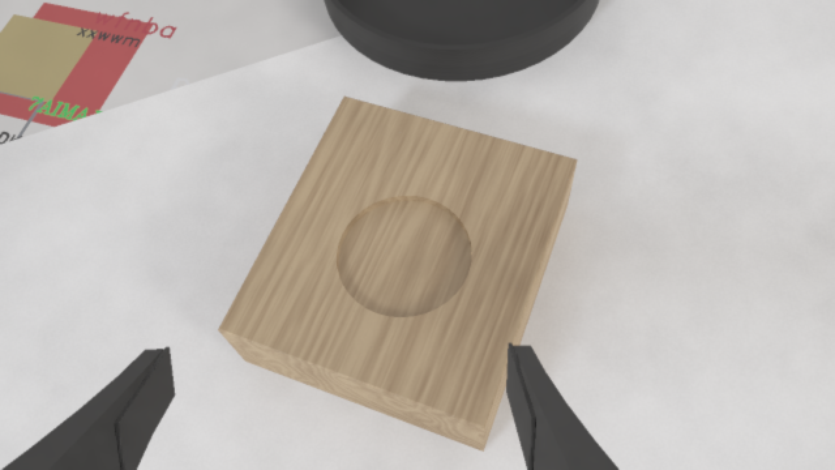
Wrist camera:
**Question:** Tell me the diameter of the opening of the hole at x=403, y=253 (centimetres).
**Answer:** 4.3 centimeters

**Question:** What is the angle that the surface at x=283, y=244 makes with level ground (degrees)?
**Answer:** 0°

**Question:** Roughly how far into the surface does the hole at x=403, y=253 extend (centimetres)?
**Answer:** 0.3 centimeters

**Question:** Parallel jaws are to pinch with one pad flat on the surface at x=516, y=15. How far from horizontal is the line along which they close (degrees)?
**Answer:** 90°

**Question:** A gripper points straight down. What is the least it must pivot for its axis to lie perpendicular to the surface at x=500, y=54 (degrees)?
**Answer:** 89°

